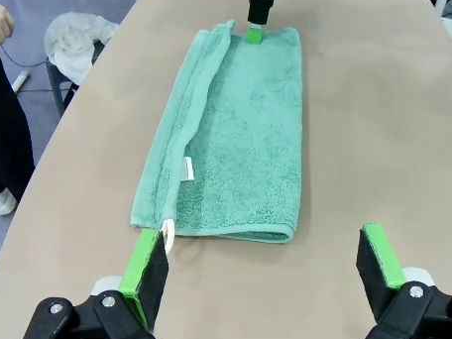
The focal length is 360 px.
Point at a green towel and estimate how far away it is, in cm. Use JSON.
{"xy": [233, 114], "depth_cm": 43.7}
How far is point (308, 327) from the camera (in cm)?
27.9
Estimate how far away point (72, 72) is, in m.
1.23
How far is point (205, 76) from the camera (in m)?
0.48
